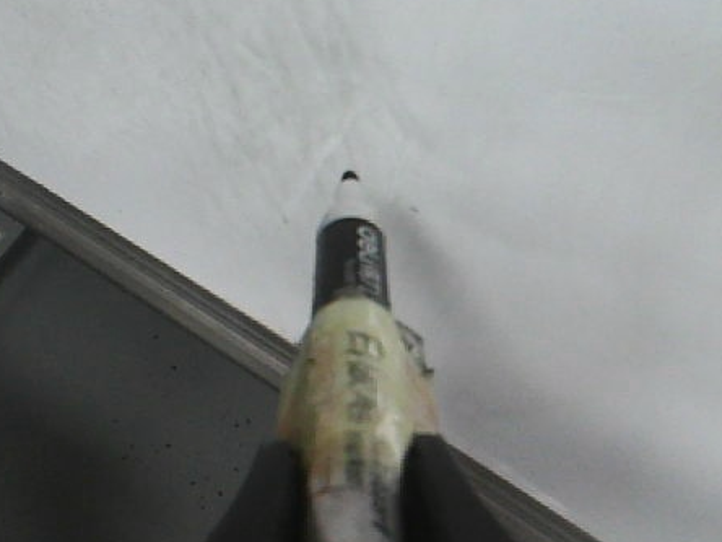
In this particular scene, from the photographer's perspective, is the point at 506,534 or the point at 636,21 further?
the point at 636,21

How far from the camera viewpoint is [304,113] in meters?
0.236

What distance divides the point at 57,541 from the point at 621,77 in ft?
3.776

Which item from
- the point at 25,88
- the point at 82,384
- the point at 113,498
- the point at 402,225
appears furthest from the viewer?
the point at 82,384

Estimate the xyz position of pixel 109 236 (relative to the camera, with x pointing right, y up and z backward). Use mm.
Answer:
(-96, 13, -304)

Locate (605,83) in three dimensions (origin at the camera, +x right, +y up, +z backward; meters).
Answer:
(0.056, 0.043, -0.186)

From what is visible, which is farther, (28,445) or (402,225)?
(28,445)

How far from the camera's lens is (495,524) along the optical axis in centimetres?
9.0

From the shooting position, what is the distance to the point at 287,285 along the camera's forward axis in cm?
26.5

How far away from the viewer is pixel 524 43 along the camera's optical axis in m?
0.193

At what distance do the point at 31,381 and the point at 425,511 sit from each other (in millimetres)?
1271

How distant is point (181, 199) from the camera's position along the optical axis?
10.90 inches

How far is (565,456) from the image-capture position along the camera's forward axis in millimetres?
230

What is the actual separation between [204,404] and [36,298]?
0.354 meters

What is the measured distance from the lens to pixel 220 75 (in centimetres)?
24.8

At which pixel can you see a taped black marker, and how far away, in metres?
(353, 334), 0.129 metres

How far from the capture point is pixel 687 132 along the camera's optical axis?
18.1cm

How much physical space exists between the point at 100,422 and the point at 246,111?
1049 millimetres
